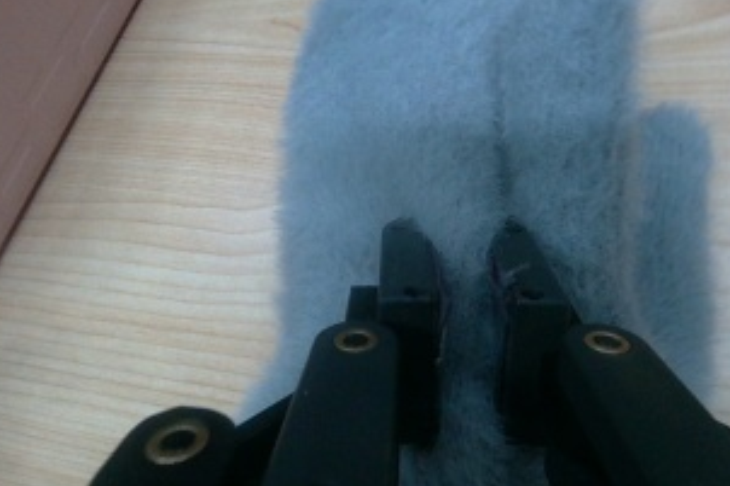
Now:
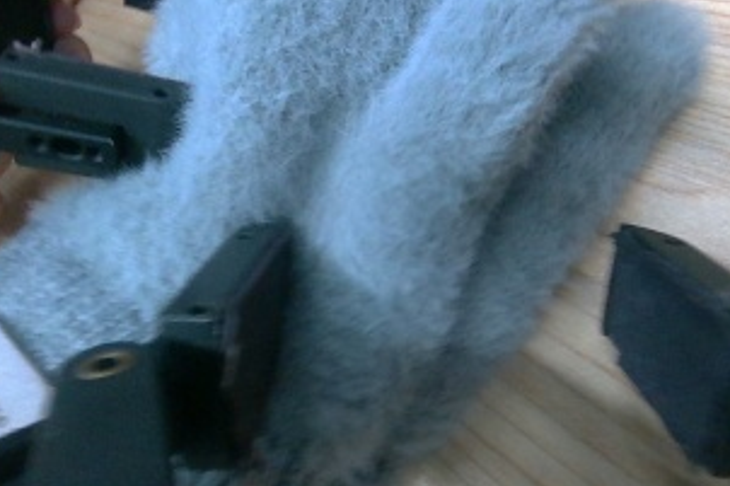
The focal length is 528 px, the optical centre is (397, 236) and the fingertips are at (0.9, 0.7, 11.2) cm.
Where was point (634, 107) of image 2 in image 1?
[679, 186]
